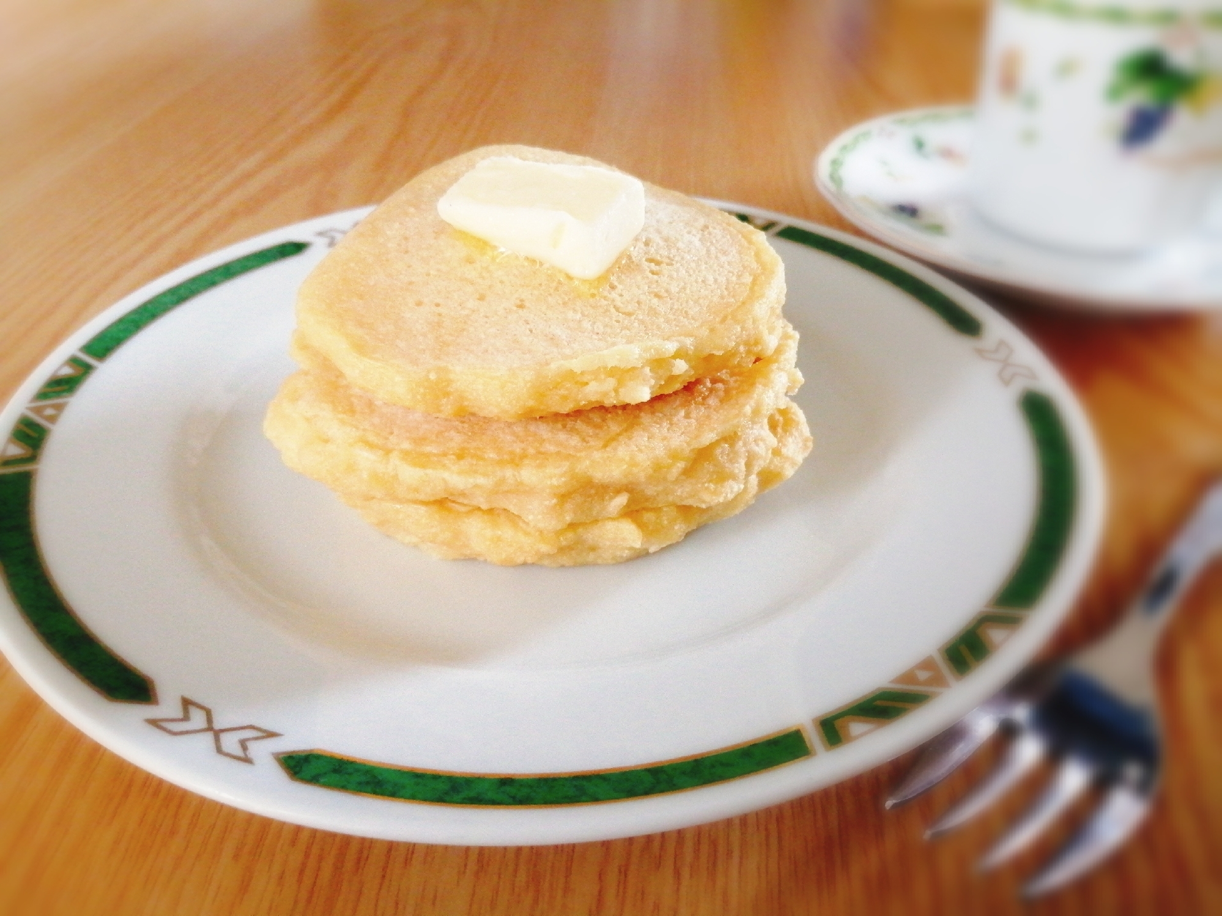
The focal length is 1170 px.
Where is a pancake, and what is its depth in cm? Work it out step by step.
Pixel: (547, 446)
Endpoints: (282, 454), (807, 439)
Span in the image = sqrt((807 - 282)^2 + (454 - 439)^2) = 525 px
Actual span: about 10.3 cm
Distance = focal length * actual span / span in the image = 1170 * 10.3 / 525 = 23.0 cm
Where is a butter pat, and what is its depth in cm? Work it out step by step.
Pixel: (548, 210)
Endpoints: (443, 195), (643, 225)
Span in the image = sqrt((643 - 443)^2 + (225 - 195)^2) = 202 px
Actual span: about 4.2 cm
Distance = focal length * actual span / span in the image = 1170 * 4.2 / 202 = 24.3 cm
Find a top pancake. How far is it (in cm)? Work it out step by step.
Pixel: (536, 312)
Endpoints: (297, 312), (781, 304)
Span in the image = sqrt((781 - 297)^2 + (312 - 304)^2) = 484 px
Actual span: about 9.7 cm
Distance = focal length * actual span / span in the image = 1170 * 9.7 / 484 = 23.4 cm
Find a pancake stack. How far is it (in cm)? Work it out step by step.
Pixel: (543, 381)
Endpoints: (286, 381), (799, 381)
Span in the image = 799 - 286 = 513 px
Actual span: about 10.2 cm
Distance = focal length * actual span / span in the image = 1170 * 10.2 / 513 = 23.3 cm
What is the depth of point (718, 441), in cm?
23.9
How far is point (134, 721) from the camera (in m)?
0.18
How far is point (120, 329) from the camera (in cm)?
27.6
